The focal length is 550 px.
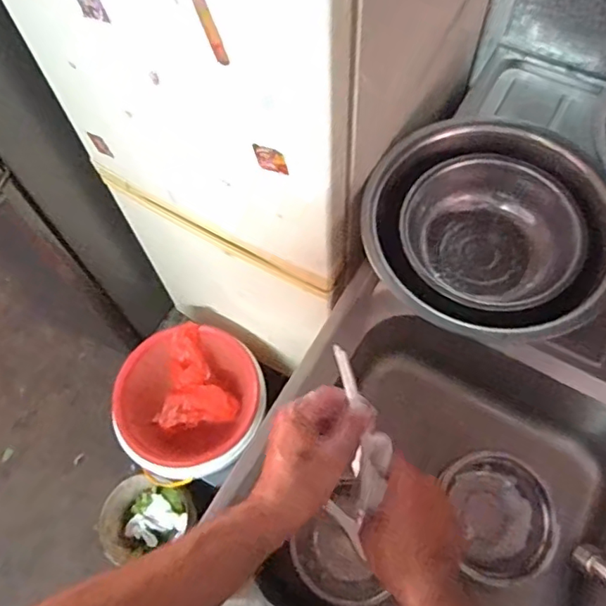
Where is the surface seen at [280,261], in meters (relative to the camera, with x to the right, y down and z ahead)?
(-0.039, -0.073, 0.957)

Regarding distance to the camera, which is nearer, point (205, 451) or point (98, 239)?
point (205, 451)

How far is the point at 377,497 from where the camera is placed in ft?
1.57

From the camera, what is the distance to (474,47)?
3.212ft

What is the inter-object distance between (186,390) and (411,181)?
715 millimetres

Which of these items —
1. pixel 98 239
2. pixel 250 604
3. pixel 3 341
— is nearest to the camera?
pixel 250 604

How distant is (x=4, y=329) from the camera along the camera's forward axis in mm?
1716

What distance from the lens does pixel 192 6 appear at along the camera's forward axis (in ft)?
1.68

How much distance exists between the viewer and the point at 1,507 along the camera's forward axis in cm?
153.7

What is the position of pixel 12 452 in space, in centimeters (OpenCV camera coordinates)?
(-82.1, 42.1, 155.9)

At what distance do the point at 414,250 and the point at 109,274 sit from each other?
106.6 centimetres

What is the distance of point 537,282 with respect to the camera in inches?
30.46

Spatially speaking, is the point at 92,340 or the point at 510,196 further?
the point at 92,340

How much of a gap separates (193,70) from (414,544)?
0.51 m

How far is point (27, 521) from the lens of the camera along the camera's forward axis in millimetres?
1544

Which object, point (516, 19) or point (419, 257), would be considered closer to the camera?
point (419, 257)

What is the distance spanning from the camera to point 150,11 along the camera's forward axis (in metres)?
0.55

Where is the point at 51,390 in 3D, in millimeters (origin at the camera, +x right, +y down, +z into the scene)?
(-733, 254, 1608)

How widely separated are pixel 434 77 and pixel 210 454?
87.4 cm

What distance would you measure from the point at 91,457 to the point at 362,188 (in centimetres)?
124.0

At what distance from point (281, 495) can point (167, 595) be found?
10.6cm

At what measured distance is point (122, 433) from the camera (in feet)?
3.92

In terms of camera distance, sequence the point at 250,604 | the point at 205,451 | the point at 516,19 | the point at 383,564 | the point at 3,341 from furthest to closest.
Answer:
1. the point at 3,341
2. the point at 205,451
3. the point at 516,19
4. the point at 250,604
5. the point at 383,564
